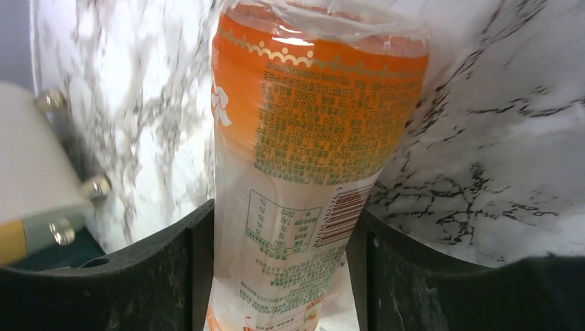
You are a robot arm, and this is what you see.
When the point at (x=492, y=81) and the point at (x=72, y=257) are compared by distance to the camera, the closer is the point at (x=492, y=81).
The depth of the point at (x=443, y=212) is 12.2 cm.
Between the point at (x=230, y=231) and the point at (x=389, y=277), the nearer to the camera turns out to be the point at (x=389, y=277).
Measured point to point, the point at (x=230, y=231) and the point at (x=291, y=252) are 2.2 cm apart.
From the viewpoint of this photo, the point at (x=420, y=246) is 8.6 cm away.
